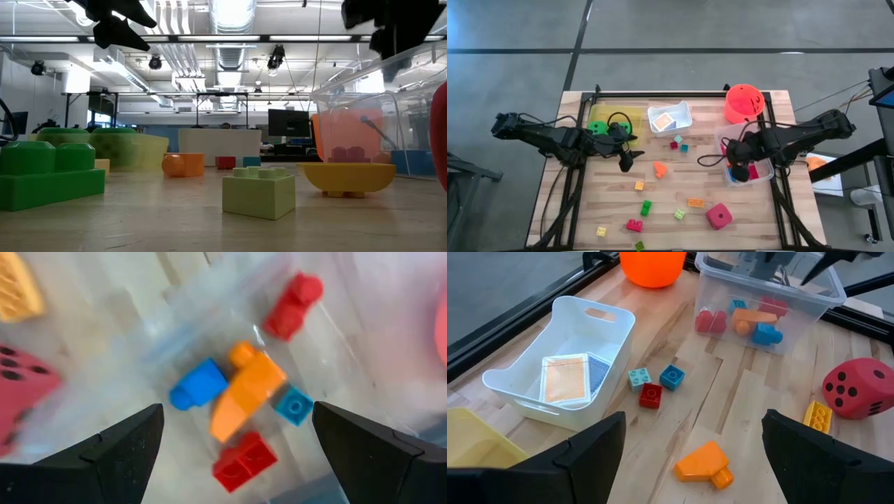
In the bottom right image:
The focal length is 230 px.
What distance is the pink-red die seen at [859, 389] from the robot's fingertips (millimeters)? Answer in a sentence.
The pink-red die seen at [859, 389] lies roughly 389 millimeters from the fingertips.
